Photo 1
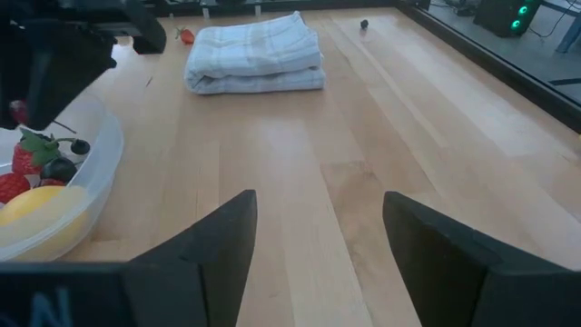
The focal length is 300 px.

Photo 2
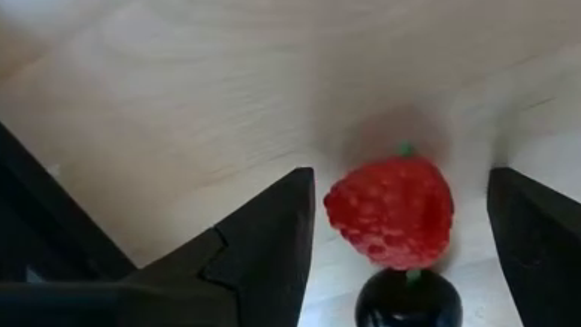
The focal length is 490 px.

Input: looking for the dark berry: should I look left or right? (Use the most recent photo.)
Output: Right
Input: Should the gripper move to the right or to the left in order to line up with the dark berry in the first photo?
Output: Left
